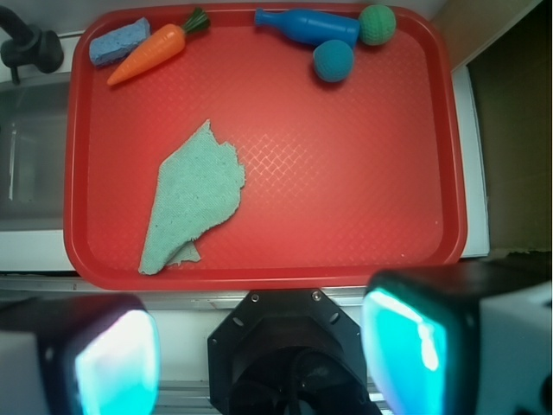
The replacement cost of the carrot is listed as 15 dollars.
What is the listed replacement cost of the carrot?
15 dollars
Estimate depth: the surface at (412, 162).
Approximately 0.302 m.
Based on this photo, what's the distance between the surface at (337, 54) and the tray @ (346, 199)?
Approximately 0.144 m.
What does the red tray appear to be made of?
It appears to be made of moulded plastic.
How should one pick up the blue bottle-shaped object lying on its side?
It should be gripped across its body from opposite sides, so that it does not roll away.
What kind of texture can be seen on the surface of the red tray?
The tray has a raised, crosshatched texture.
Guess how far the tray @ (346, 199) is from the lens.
Approximately 0.298 m.
